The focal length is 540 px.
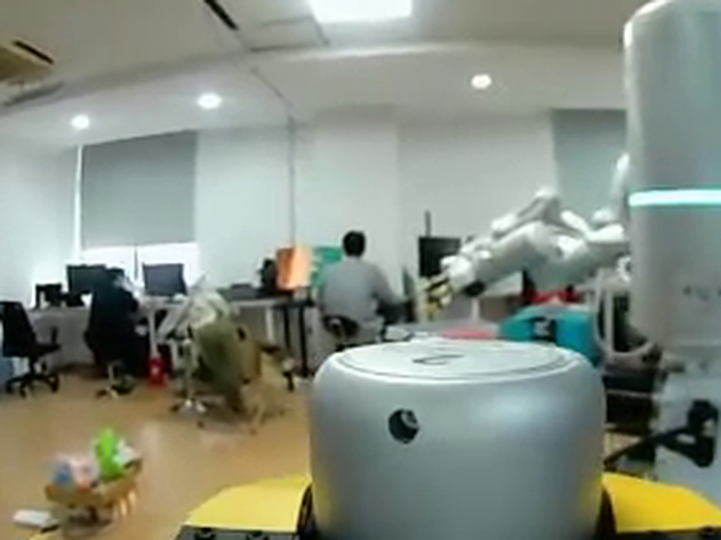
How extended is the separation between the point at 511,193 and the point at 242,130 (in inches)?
105.45

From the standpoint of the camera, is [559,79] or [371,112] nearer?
[559,79]

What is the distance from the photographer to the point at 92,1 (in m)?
2.590

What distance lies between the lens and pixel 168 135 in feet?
16.628

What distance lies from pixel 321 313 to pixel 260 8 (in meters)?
2.204

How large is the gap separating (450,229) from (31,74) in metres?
3.948

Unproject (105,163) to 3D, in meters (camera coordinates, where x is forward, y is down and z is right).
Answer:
(5.095, -1.054, -2.700)

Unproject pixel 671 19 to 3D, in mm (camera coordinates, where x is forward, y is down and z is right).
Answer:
(219, -130, 153)

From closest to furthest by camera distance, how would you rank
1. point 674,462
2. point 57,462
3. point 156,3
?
1. point 674,462
2. point 57,462
3. point 156,3

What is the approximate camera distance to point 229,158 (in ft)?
16.788

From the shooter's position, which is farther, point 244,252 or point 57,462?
point 244,252

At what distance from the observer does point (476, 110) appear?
4871mm

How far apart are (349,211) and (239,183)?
1118 mm

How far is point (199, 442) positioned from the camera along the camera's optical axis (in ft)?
10.510

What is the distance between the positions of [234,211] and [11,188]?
235.6 centimetres

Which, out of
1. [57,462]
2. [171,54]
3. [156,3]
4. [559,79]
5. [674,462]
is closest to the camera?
[674,462]

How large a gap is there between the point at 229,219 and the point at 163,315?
44.19 inches

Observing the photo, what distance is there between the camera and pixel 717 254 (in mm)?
214

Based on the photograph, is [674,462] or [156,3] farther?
[156,3]

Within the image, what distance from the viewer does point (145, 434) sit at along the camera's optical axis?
3300mm

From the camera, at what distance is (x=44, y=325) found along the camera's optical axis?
4.646 m

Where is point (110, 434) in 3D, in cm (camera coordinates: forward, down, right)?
(230.3, 77.7, -122.6)

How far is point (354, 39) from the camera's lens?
11.695 ft
